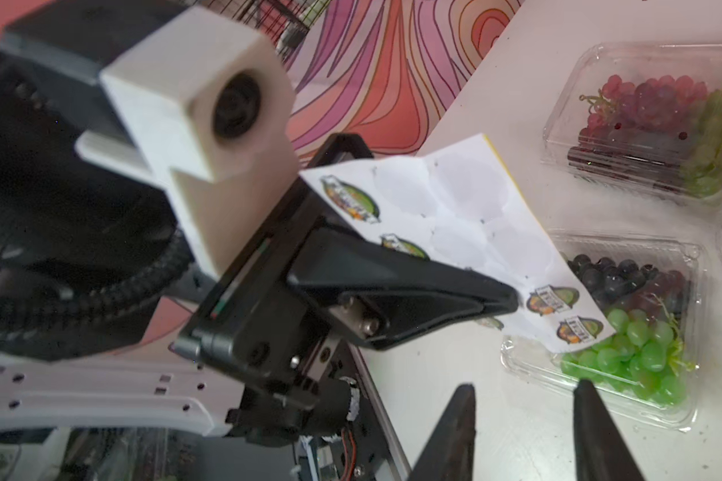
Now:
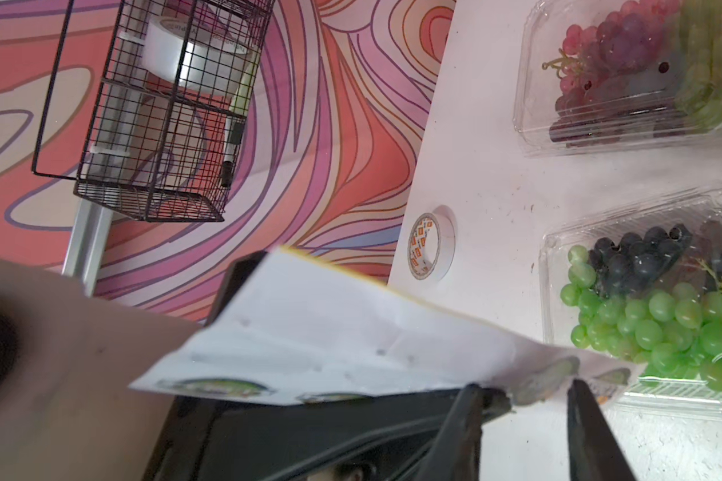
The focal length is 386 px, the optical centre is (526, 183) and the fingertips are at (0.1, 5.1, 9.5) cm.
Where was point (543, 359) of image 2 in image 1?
[563, 280]
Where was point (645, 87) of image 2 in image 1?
[661, 145]
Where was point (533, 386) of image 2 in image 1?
[544, 298]
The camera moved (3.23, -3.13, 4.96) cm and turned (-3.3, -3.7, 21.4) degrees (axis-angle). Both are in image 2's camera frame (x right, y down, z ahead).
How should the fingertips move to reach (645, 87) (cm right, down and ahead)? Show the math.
Same point in image 1: (661, 145)
Lens distortion: small, but non-square pixels can throw off triangulation
Depth by eye ≈ 31.2 cm
Right of the camera ≈ 9.6 cm
Down from the camera ≈ -7.2 cm
Offset = (right, down, depth) - fingertips = (9.6, -7.2, 31.2) - (0.1, 5.1, 9.5) = (9.5, -12.3, 21.7) cm
Between the fingers? no
